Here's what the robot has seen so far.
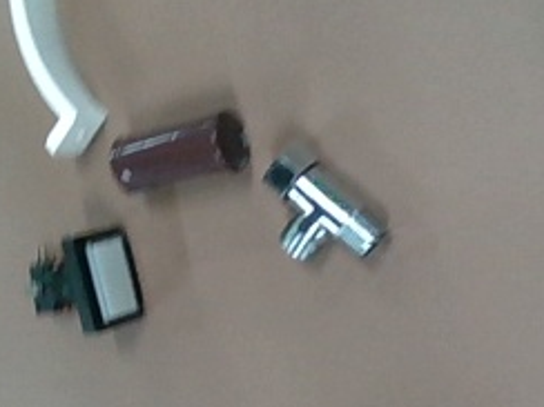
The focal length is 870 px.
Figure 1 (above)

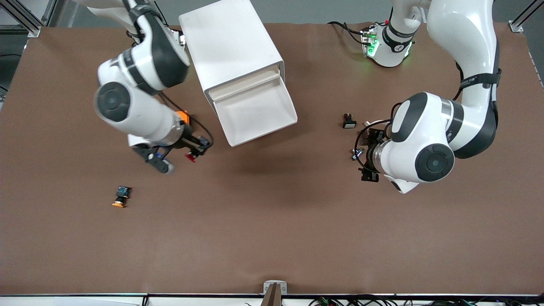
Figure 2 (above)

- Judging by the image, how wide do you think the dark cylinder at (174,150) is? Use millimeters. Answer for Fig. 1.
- Approximately 26 millimeters
